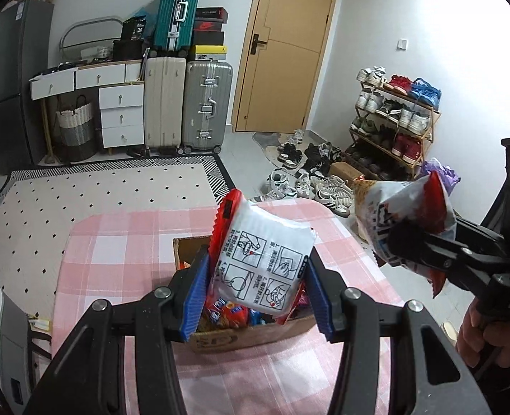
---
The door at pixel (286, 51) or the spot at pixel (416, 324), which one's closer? the spot at pixel (416, 324)
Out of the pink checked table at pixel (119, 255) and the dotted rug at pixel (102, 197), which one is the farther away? the dotted rug
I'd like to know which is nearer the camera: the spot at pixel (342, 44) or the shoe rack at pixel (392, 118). the shoe rack at pixel (392, 118)
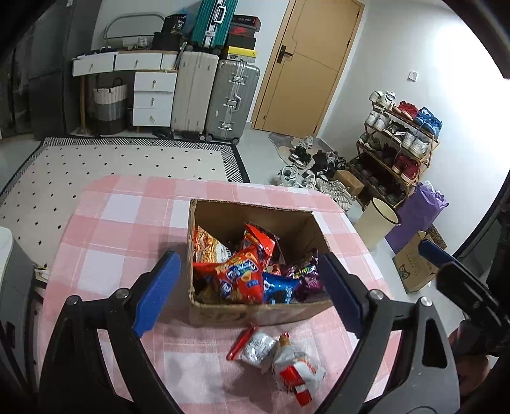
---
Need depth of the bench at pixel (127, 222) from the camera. 0.38 metres
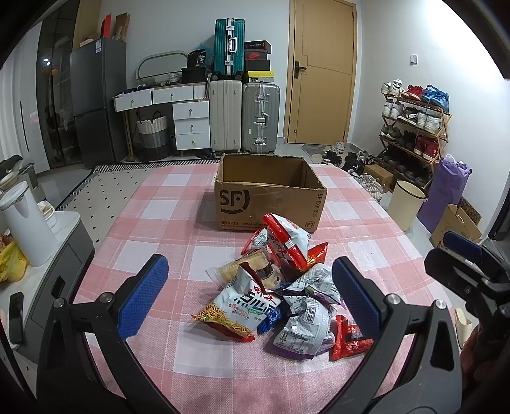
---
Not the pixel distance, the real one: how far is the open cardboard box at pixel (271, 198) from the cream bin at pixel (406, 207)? 1.34 metres
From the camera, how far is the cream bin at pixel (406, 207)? 1.12 metres
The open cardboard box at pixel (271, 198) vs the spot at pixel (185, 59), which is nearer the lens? the open cardboard box at pixel (271, 198)
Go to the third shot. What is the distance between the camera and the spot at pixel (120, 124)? 1.99 metres
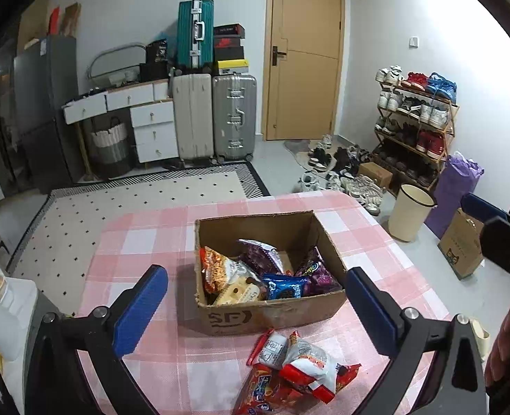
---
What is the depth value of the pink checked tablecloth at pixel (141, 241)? 0.50 metres
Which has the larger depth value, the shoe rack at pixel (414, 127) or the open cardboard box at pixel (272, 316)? the shoe rack
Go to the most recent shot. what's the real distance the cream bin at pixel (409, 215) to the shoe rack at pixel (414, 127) 0.99 metres
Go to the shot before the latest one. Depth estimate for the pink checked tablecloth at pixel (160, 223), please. 0.46 metres
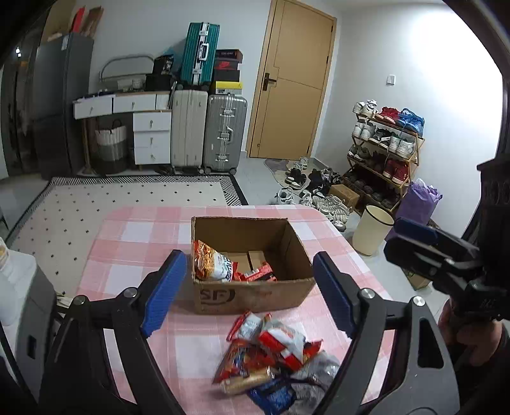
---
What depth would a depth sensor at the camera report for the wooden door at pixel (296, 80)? 2.35 metres
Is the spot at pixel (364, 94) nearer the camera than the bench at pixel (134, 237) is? no
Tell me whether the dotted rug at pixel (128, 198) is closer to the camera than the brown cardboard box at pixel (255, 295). no
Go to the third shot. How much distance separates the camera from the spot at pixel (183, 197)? 0.57 metres
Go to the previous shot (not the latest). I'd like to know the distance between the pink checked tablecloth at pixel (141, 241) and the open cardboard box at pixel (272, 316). 0.39 metres
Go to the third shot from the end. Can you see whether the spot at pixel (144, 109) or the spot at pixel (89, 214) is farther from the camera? the spot at pixel (144, 109)
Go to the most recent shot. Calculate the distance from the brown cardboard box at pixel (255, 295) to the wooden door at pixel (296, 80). 2.84 metres
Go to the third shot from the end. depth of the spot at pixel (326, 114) 2.58 metres
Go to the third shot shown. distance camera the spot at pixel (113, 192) 1.62 metres
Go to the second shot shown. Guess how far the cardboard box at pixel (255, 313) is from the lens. 0.23 metres
